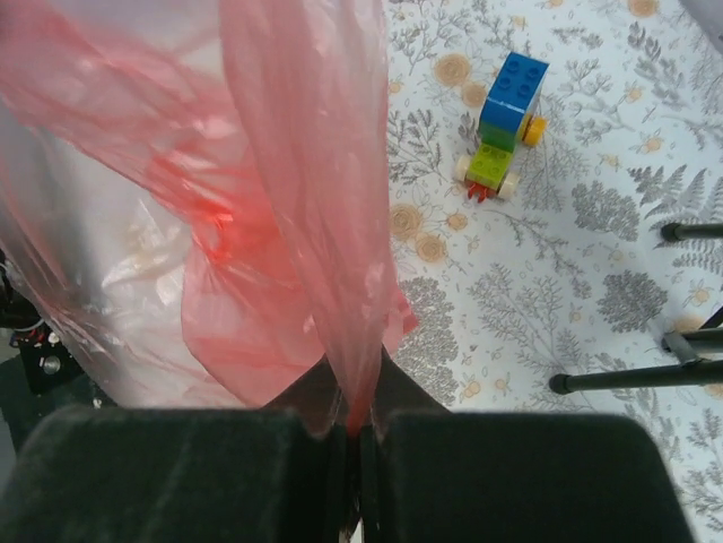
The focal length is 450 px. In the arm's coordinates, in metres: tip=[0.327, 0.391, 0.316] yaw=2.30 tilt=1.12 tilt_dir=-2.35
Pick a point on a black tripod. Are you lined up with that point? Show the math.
Black tripod: pixel (694, 370)
Spot straight below the gripper: (405, 368)
Gap right in the image ≈ 0.176 m
Gap up in the image ≈ -0.010 m
Image right, in the arm's axes = (cos(yaw), sin(yaw)) = (cos(2.30), sin(2.30)) = (-0.666, 0.746)
Image up, in the arm's axes = (-sin(yaw), cos(yaw)) = (-0.746, -0.666)
Move = gap right · image right + gap up · image up = 0.176 · (-0.666, 0.746) + (-0.010) · (-0.746, -0.666) = (-0.110, 0.138) m
Target = tip + move = (0.327, 0.391) + (-0.110, 0.138) = (0.217, 0.529) m
Length of the move = √((-0.110)² + 0.138²) = 0.176 m
Lined up (within 0.02 m)? 0.176 ≥ 0.02, so no
